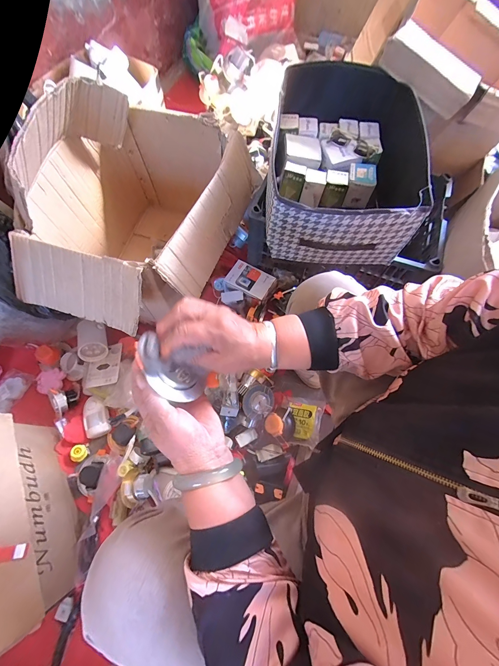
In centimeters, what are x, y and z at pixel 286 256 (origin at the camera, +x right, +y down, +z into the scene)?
(8.7, -18.0, 66.2)

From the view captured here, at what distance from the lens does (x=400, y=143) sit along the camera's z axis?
0.732 metres

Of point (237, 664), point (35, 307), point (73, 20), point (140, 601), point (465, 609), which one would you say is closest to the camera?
point (465, 609)

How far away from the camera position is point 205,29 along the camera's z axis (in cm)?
143.6

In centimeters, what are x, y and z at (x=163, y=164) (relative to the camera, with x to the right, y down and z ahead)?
(-27.7, -53.8, 89.9)

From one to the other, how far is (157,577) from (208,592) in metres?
0.061

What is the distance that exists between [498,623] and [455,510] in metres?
0.052

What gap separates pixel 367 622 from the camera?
18.2cm

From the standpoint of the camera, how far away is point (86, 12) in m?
1.036

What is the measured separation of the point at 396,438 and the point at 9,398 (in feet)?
3.172

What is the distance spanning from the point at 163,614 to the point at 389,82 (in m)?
1.045

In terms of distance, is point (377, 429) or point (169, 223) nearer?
point (377, 429)

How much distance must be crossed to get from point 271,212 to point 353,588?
556 millimetres

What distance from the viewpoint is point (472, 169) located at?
89.5cm

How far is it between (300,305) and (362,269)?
1.380 ft

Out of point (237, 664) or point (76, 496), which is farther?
point (76, 496)

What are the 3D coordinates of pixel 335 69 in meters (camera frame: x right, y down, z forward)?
(0.212, -0.647, 0.693)

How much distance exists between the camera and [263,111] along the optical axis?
1.149 meters

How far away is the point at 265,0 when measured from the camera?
1.372m

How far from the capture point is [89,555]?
1.994 feet

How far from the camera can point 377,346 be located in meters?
0.325

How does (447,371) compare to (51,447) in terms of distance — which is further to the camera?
(51,447)

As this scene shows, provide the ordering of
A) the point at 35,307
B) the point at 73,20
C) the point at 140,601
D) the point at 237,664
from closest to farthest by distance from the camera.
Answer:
the point at 237,664, the point at 140,601, the point at 35,307, the point at 73,20
